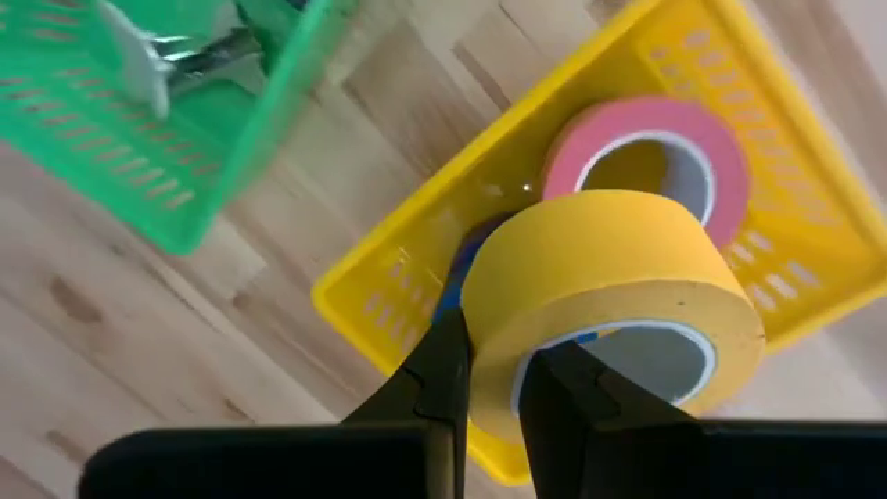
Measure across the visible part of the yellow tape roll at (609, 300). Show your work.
Physical span ~ 5.0 cm
Edges: (472, 345), (734, 278)
Apparent span = sqrt((734 - 472)**2 + (345 - 278)**2) = 270 px
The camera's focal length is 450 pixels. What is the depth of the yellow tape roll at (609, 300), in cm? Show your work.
Distance from the camera = focal length * physical span / apparent span = 450 * 5.0 / 270 = 8.3 cm
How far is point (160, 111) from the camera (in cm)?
15.1
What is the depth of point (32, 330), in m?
0.258
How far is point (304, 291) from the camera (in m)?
0.225
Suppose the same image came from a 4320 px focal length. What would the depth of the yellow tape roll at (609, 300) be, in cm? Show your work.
Distance from the camera = focal length * physical span / apparent span = 4320 * 5.0 / 270 = 80.0 cm
